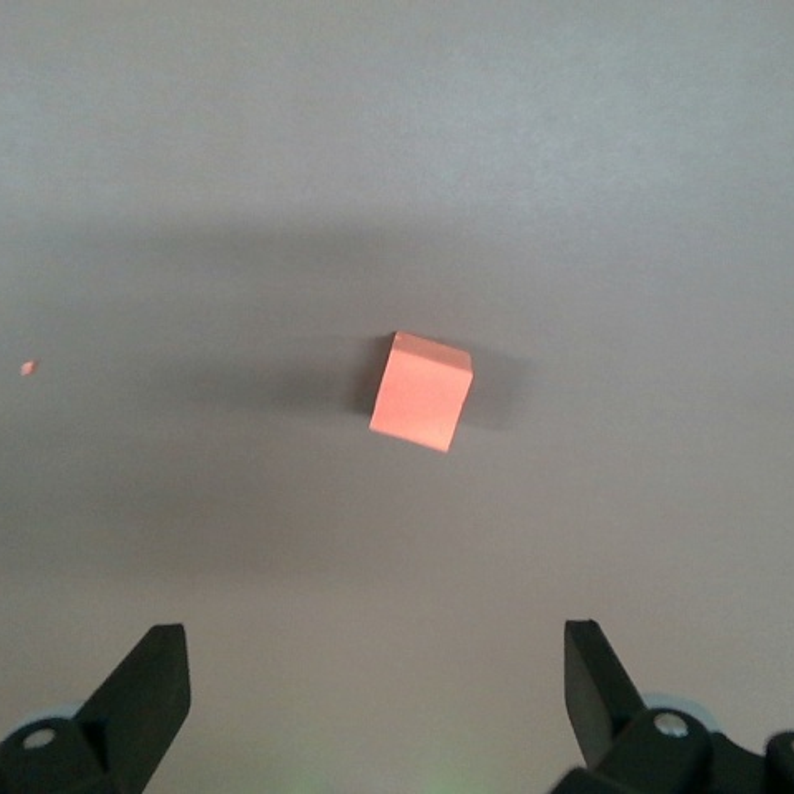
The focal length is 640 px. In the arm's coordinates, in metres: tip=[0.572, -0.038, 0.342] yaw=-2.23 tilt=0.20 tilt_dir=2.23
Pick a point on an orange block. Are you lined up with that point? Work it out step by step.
Orange block: at (427, 376)
Where the gripper would land: (419, 359)
Offset right in the image ~ 0.006 m
Offset up in the image ~ -0.011 m
Image right, in the arm's axes = (cos(yaw), sin(yaw)) = (cos(-2.23), sin(-2.23)) = (-0.612, -0.790)
Image up, in the arm's axes = (-sin(yaw), cos(yaw)) = (0.790, -0.612)
Move = offset right * image right + offset up * image up = 0.006 * (-0.612, -0.790) + (-0.011) * (0.790, -0.612) = (-0.012, 0.002) m
Target = tip + move = (0.572, -0.038) + (-0.012, 0.002) = (0.560, -0.036) m
Length of the move = sqrt((-0.012)**2 + 0.002**2) = 0.012 m
Lined up (within 0.02 m)? 0.012 < 0.02, so yes
